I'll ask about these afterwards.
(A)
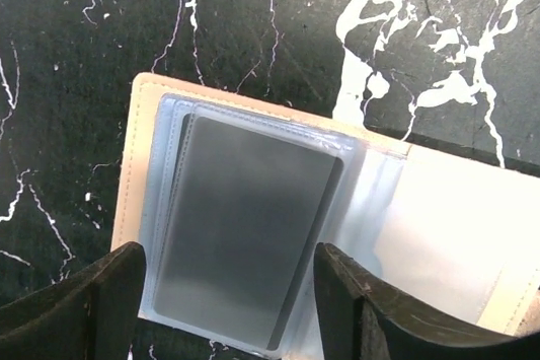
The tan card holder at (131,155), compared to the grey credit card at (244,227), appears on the left side in the image.
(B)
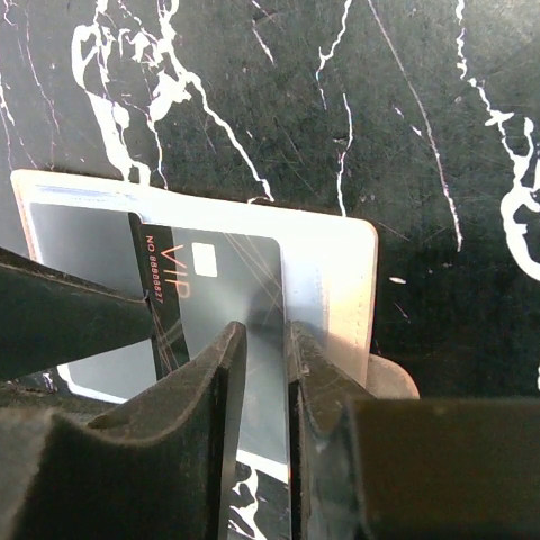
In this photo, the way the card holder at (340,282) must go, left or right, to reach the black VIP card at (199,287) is left.
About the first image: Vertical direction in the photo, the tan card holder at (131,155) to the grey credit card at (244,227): down.
